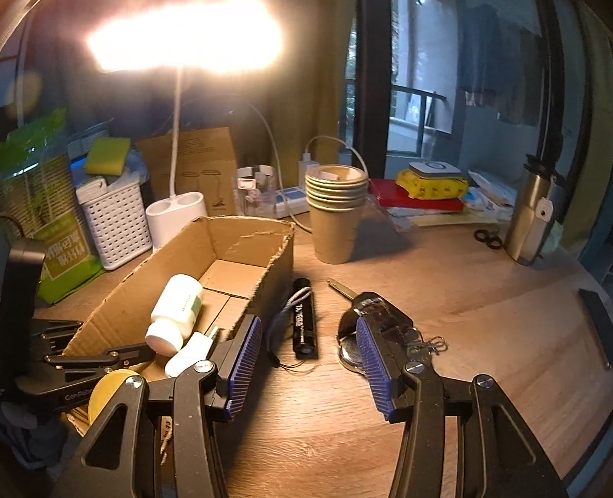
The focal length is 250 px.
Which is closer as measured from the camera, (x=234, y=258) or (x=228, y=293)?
(x=228, y=293)

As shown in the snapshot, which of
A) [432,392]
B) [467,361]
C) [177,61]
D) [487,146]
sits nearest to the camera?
[432,392]

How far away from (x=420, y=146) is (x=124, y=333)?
2415 millimetres

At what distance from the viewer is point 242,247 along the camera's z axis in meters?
0.295

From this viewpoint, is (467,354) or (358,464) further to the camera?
(467,354)

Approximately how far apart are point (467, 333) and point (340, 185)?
0.208 meters

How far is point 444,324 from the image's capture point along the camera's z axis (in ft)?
0.731

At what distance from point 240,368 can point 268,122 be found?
0.420m

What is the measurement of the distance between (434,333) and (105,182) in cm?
43.7

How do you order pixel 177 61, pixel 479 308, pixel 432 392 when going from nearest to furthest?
pixel 432 392 < pixel 177 61 < pixel 479 308

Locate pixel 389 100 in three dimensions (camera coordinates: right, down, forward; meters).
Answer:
(0.193, -0.349, 0.479)

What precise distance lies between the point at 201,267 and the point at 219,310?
0.072 meters

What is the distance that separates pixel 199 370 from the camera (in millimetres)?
73

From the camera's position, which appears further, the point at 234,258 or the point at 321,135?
the point at 321,135

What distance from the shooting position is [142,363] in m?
0.165

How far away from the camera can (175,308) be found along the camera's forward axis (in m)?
0.195

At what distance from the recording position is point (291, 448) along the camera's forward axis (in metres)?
0.134

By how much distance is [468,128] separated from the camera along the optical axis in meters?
1.672

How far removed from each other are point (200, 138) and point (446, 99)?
2.292 m

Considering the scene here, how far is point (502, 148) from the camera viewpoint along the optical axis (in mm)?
1528

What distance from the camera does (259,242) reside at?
0.284 metres

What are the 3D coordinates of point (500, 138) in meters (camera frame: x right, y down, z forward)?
(1.692, -0.978, 1.493)

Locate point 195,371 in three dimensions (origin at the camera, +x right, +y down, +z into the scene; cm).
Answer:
(-3.9, 4.2, 7.1)
